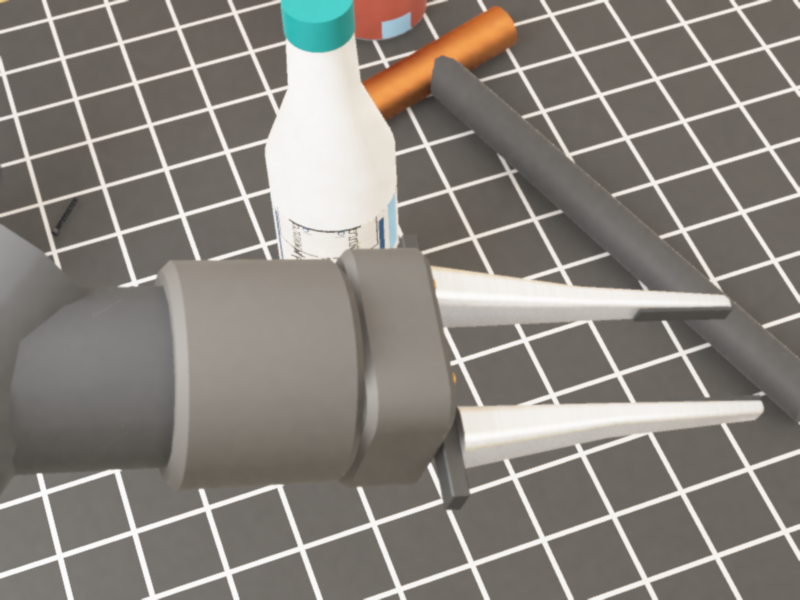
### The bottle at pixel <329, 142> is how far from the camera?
~65 centimeters

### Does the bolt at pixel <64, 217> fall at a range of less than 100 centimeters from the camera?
Yes

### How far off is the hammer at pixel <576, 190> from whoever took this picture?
~81 centimeters

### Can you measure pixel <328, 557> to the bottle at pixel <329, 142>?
~20 centimeters

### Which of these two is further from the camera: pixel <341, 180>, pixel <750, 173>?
Pixel <750, 173>

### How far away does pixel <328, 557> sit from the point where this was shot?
~71 centimeters

